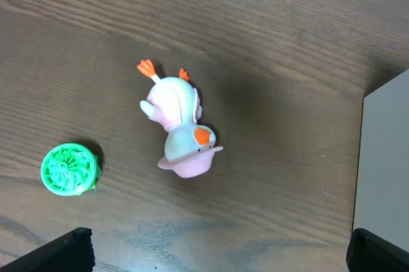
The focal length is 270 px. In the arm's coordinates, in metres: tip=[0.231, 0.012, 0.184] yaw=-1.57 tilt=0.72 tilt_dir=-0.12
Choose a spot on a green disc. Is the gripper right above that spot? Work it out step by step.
Green disc: at (70, 169)
Going straight down, the gripper lands at: (194, 226)
Error right in the image ≈ -0.123 m
Error up in the image ≈ 0.053 m
Image right, in the arm's axes = (cos(yaw), sin(yaw)) = (cos(-1.57), sin(-1.57)) = (0.001, -1.000)
Image up, in the arm's axes = (-sin(yaw), cos(yaw)) = (1.000, 0.001)
Move = error right × image right + error up × image up = -0.123 × (0.001, -1.000) + 0.053 × (1.000, 0.001) = (0.053, 0.123) m
New position = tip + move = (0.231, 0.012) + (0.053, 0.123) = (0.284, 0.135) m
Length of the move = √(0.053² + 0.123²) = 0.134 m
Lined up (within 0.02 m)? 0.134 ≥ 0.02, so no
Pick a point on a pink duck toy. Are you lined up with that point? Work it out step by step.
Pink duck toy: at (179, 136)
Going straight down, the gripper lands at: (194, 226)
Error right in the image ≈ -0.019 m
Error up in the image ≈ 0.084 m
Image right, in the arm's axes = (cos(yaw), sin(yaw)) = (cos(-1.57), sin(-1.57)) = (0.001, -1.000)
Image up, in the arm's axes = (-sin(yaw), cos(yaw)) = (1.000, 0.001)
Move = error right × image right + error up × image up = -0.019 × (0.001, -1.000) + 0.084 × (1.000, 0.001) = (0.084, 0.019) m
New position = tip + move = (0.231, 0.012) + (0.084, 0.019) = (0.315, 0.031) m
Length of the move = √(0.084² + 0.019²) = 0.086 m
Lined up (within 0.02 m)? 0.086 ≥ 0.02, so no
